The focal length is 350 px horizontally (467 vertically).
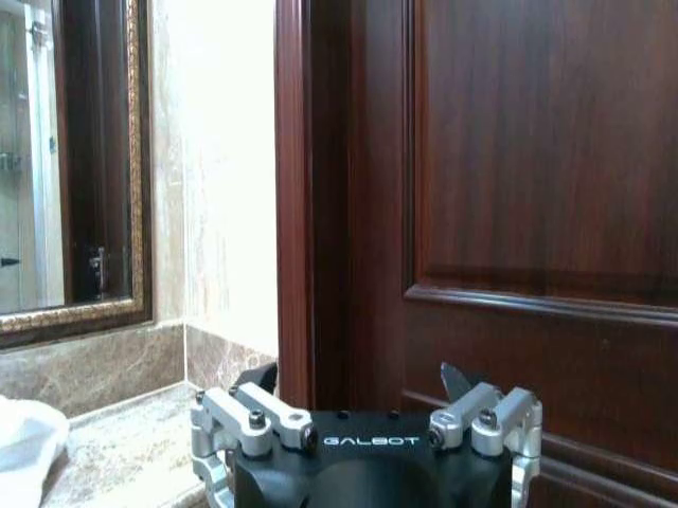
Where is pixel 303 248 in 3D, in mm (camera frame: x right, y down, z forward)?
(-64, -13, 582)

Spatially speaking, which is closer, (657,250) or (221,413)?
(221,413)

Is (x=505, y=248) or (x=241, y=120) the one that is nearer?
(x=505, y=248)

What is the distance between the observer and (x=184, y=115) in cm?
86.8

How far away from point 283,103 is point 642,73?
485 mm

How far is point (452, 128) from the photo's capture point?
523 mm

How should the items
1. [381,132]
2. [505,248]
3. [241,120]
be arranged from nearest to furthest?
1. [505,248]
2. [381,132]
3. [241,120]

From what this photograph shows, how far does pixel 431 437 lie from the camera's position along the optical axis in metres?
0.13

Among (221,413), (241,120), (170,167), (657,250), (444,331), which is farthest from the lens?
(170,167)

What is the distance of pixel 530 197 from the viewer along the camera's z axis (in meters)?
0.46

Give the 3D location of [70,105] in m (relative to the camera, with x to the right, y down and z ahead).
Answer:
(-1.166, -0.495, 1.473)

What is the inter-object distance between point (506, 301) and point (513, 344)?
46mm

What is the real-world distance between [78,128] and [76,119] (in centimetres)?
3.1

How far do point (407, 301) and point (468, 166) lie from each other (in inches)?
7.45

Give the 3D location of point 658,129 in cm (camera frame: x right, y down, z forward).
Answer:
(34.8, -10.6, 37.5)

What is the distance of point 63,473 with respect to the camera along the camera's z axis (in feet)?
1.78

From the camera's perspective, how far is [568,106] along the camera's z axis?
0.43 meters

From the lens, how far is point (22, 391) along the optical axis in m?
0.63

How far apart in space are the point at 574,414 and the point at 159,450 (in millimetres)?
646

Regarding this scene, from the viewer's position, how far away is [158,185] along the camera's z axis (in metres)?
0.82

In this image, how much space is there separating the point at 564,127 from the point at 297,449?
46.2 cm

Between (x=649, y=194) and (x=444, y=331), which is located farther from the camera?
(x=444, y=331)

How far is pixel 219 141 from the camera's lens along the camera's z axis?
77.5 cm
